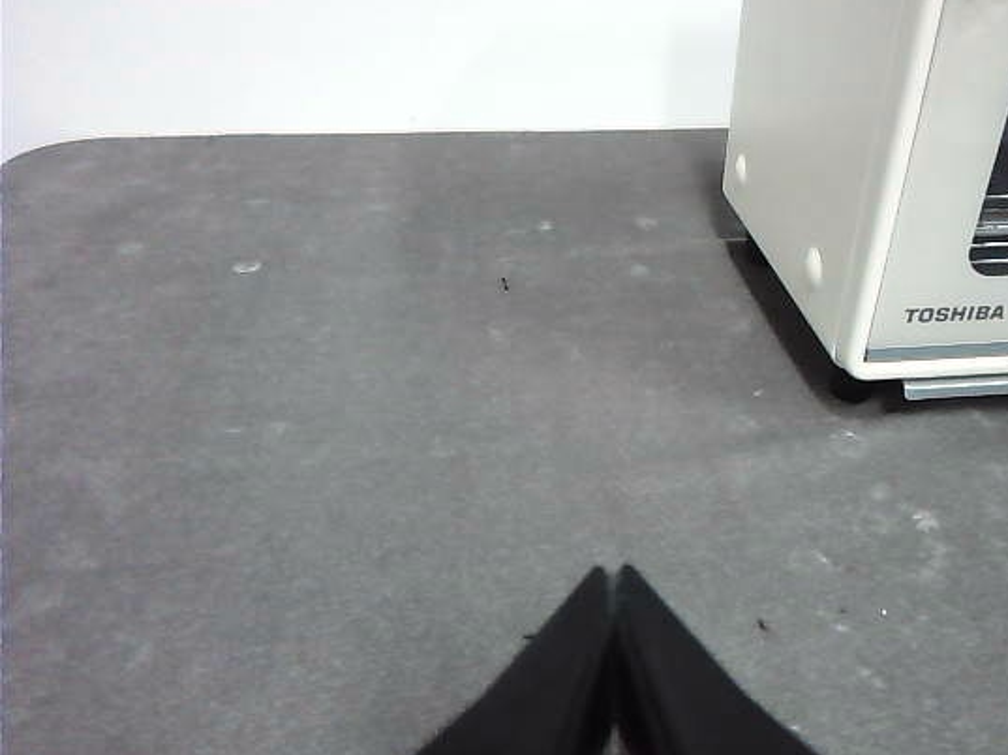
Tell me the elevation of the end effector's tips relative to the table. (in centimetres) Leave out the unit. 12.0
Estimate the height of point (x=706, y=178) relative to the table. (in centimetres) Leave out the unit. 0.0
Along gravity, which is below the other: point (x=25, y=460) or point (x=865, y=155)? point (x=25, y=460)
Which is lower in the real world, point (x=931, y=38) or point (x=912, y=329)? point (x=912, y=329)
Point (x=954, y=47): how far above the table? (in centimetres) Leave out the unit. 15.5
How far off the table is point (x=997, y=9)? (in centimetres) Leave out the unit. 16.7
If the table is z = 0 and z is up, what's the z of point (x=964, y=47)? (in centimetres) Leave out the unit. 15.5
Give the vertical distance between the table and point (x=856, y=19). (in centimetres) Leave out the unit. 15.5
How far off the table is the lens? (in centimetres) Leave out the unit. 21.2
